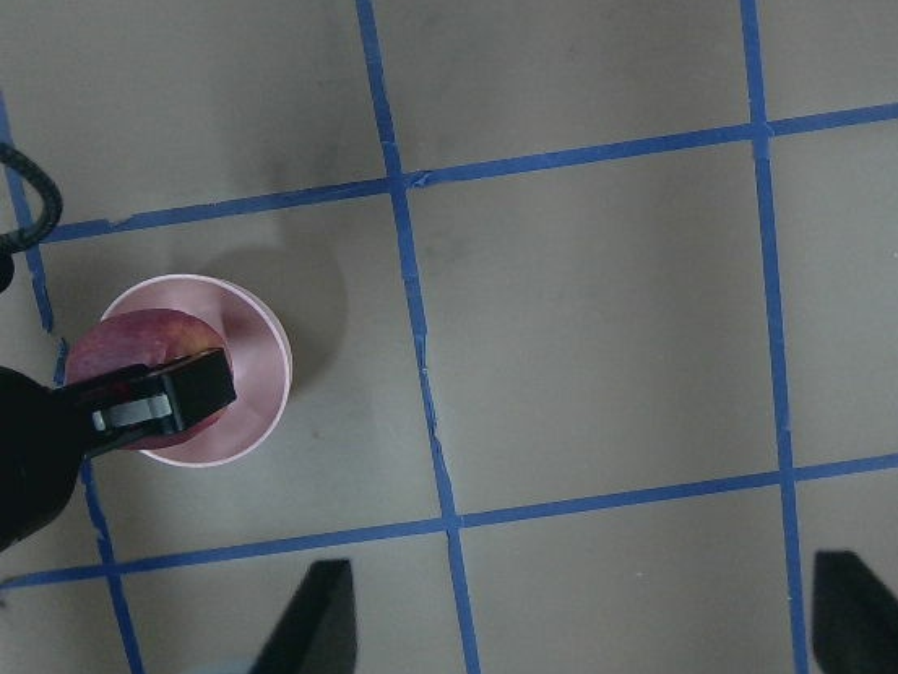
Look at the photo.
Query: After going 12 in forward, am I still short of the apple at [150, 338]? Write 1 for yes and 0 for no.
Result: 0
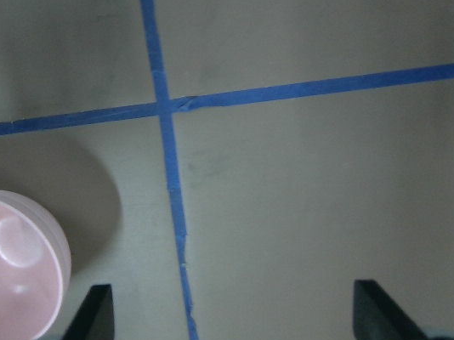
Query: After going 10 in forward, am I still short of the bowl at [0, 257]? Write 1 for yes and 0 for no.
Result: 0
